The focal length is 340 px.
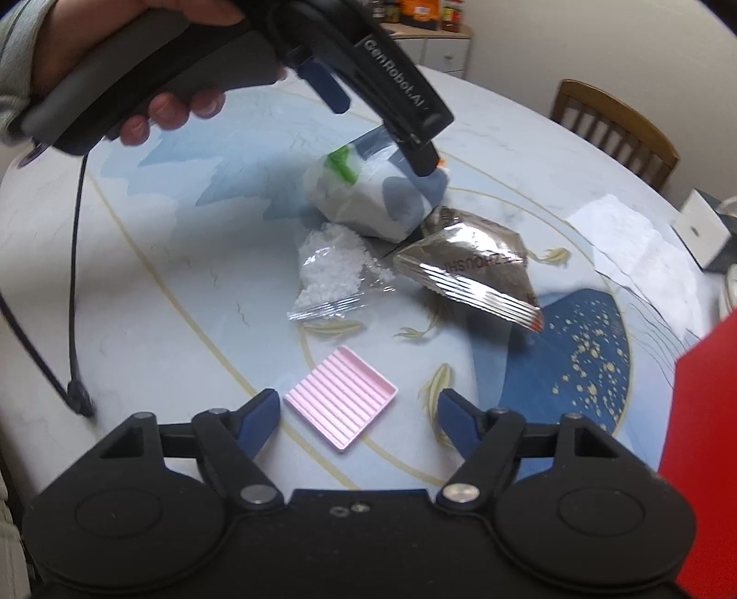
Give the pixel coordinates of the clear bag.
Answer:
[332, 272]

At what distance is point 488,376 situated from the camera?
0.612 ft

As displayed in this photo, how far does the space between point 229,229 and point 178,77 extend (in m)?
0.135

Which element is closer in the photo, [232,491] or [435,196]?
[232,491]

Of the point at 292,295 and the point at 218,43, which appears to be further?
the point at 292,295

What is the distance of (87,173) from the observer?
0.295 meters

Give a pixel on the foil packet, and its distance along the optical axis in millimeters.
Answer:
[475, 272], 179 millimeters

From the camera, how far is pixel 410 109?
12.1cm

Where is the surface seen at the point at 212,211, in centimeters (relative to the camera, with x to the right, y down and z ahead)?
(-12.0, -8.4, 25.1)

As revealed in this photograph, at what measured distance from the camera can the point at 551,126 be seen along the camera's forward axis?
17.09 inches

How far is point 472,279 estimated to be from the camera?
17.9cm

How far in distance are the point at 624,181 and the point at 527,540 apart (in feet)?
1.774

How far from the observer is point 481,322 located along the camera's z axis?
0.207 meters

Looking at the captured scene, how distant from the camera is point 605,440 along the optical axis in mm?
67

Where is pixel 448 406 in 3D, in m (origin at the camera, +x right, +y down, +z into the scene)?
(0.035, 0.036, 0.129)

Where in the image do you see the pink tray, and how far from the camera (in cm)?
(341, 399), 17.1 cm

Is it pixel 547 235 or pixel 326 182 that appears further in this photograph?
pixel 547 235

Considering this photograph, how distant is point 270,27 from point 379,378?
0.600 feet

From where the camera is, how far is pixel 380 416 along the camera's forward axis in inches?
6.68

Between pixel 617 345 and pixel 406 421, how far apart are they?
176 millimetres
